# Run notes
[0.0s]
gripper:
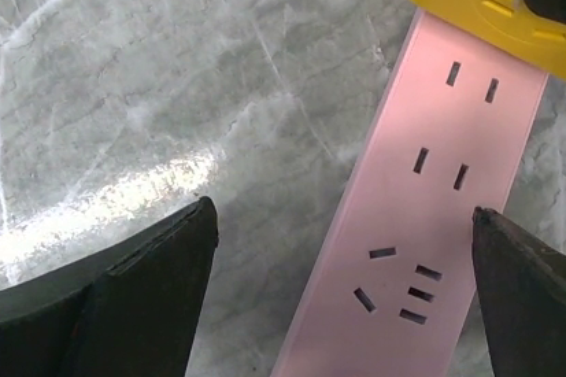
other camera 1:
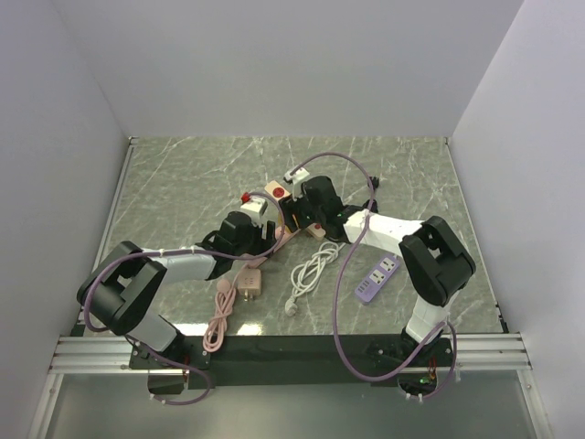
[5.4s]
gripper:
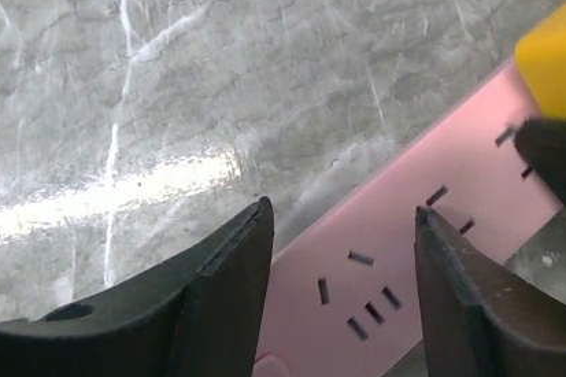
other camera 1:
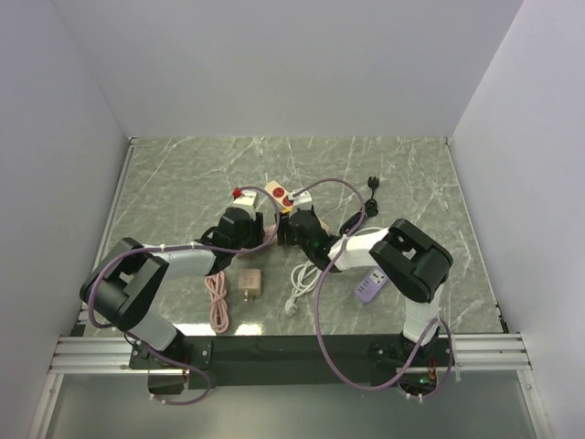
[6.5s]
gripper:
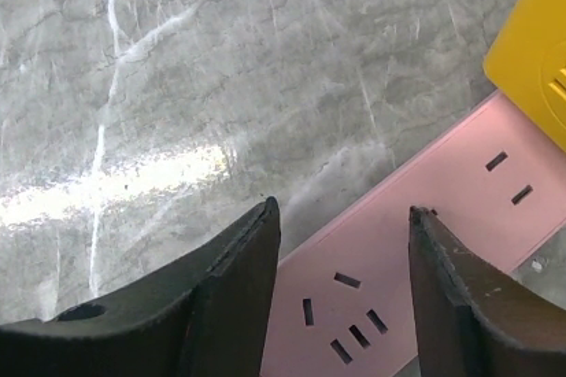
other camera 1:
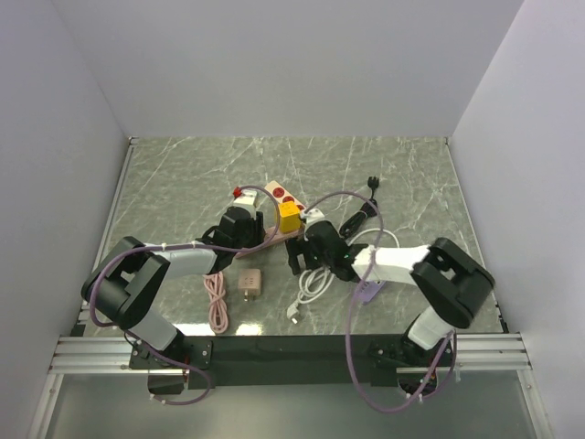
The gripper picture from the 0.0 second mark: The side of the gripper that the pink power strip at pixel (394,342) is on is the right.
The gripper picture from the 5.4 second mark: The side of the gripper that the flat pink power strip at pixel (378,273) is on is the right.
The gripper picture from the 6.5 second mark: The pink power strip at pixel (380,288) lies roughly 0.023 m from the fingertips.
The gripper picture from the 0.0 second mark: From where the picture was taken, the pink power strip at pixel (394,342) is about 0.143 m away.
